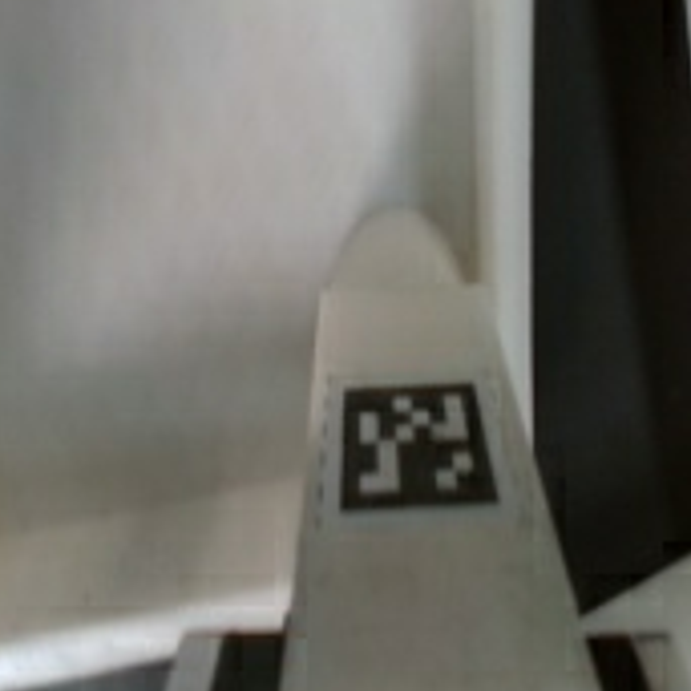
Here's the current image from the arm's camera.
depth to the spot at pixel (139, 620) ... 15.5 cm
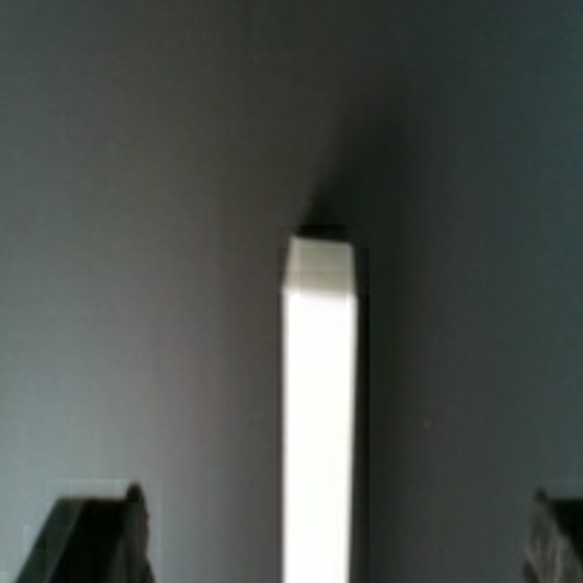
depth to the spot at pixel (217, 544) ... 18.8 cm
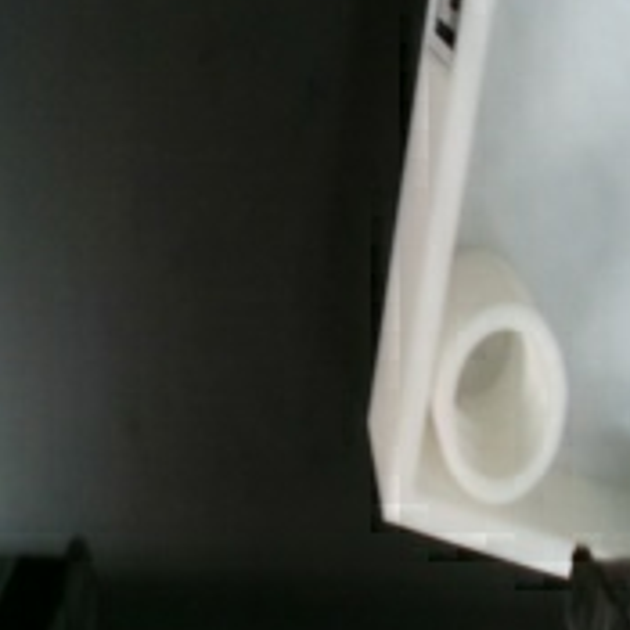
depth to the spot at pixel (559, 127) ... 16.5 cm
